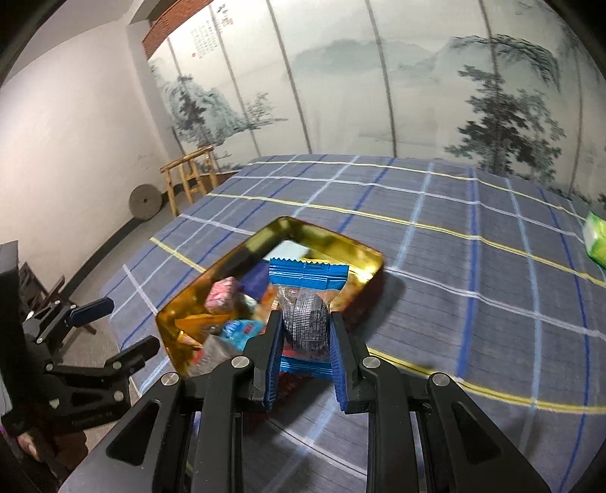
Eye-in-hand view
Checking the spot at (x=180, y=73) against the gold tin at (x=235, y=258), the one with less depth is the gold tin at (x=235, y=258).
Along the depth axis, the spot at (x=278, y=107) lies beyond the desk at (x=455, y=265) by 0.911 m.
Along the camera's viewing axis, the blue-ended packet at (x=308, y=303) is 0.110 m out.
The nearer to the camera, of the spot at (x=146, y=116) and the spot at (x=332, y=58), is the spot at (x=332, y=58).
